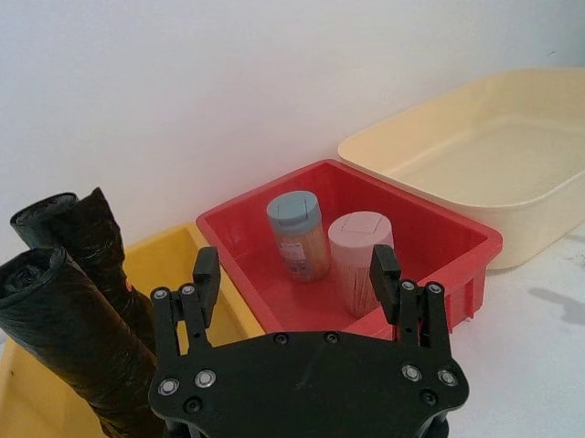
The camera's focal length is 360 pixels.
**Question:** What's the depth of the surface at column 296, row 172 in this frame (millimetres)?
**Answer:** 468 millimetres.

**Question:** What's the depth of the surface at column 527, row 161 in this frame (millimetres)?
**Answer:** 513 millimetres.

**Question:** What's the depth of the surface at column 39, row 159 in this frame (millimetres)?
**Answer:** 341 millimetres.

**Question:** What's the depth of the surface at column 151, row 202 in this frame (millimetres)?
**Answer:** 414 millimetres.

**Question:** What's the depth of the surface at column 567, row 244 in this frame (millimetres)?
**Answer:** 373 millimetres.

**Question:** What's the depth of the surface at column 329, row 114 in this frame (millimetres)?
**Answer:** 491 millimetres.

